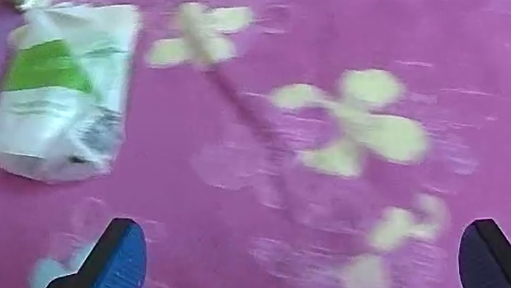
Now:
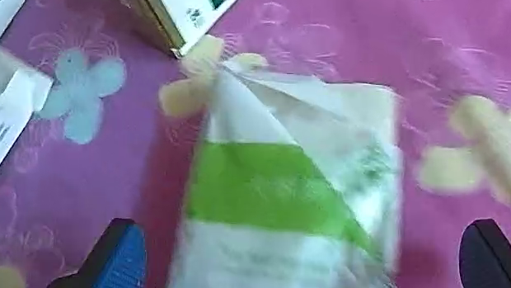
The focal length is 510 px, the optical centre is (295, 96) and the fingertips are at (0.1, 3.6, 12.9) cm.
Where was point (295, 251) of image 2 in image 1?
[49, 97]
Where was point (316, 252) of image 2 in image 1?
[60, 96]
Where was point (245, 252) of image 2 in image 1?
[23, 102]
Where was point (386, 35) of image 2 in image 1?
out of view
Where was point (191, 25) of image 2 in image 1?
out of view
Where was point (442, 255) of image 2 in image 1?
[151, 103]
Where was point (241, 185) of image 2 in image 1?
[30, 67]
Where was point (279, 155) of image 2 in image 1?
[52, 46]
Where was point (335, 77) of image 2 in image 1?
[109, 7]
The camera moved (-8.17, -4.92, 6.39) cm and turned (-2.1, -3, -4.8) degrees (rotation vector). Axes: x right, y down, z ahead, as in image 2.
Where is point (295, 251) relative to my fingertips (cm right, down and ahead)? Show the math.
In image 1: (49, 97)
Lens distortion: too large to triangulate
Depth ≈ 11.5 cm
Right of the camera = (x - centre x) * depth / focal length = (295 - 295) * 11.5 / 510 = 0.0 cm
Down from the camera = (y - centre y) * depth / focal length = (251 - 96) * 11.5 / 510 = 3.5 cm
From the fingertips = (right, down, depth) - fingertips = (0.0, 3.5, 11.5) - (0.1, 3.6, 12.9) = (-0.1, -0.1, -1.4) cm
Between the fingers? yes
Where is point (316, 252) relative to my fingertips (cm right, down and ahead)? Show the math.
In image 1: (60, 96)
Lens distortion: too large to triangulate
Depth ≈ 11.4 cm
Right of the camera = (x - centre x) * depth / focal length = (316 - 295) * 11.4 / 510 = 0.5 cm
Down from the camera = (y - centre y) * depth / focal length = (252 - 96) * 11.4 / 510 = 3.5 cm
From the fingertips = (right, down, depth) - fingertips = (0.5, 3.5, 11.4) - (0.1, 3.6, 12.9) = (0.4, -0.1, -1.5) cm
Between the fingers? yes
